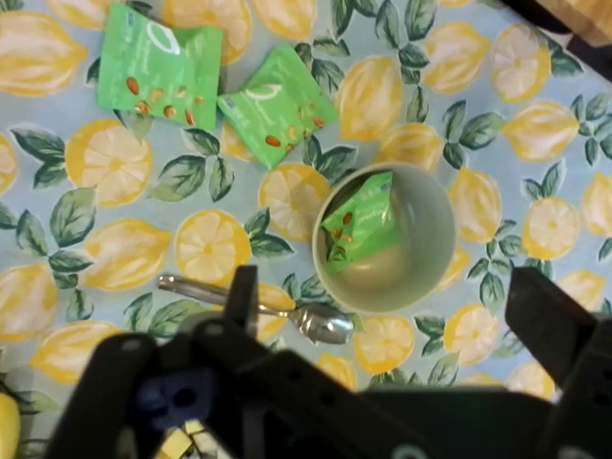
[request] For the spot at pixel (53, 335) and the spot at pixel (384, 429), whose distance to the camera is larger?
[reply] the spot at pixel (53, 335)
[request] What's the depth of the spot at pixel (282, 326) in this frame? Roughly is fine. Spell it out.
[reply] twenty inches
[request] How far does the camera sit from the spot at pixel (380, 241)? Roughly is fine. Spell it out.
[reply] nineteen inches
[request] What is the depth value of the spot at pixel (564, 264)? Roughly is fine. Spell it out.
[reply] twenty-three inches
[request] At what distance from the camera does the spot at pixel (386, 338) appear? Roughly is fine. Spell it out.
[reply] twenty-one inches
[request] Between the spot at pixel (564, 264) and the spot at pixel (386, 338), how far is it? Roughly is fine. Spell it out.
[reply] ten inches
[request] How far is the spot at pixel (282, 326) to the spot at pixel (468, 350)? Roughly is fine. Spell it out.
[reply] nine inches
[request] Give the 3D distance separating the spot at pixel (53, 335) and the spot at pixel (384, 429). Roughly is fine. Spell it out.
[reply] eighteen inches
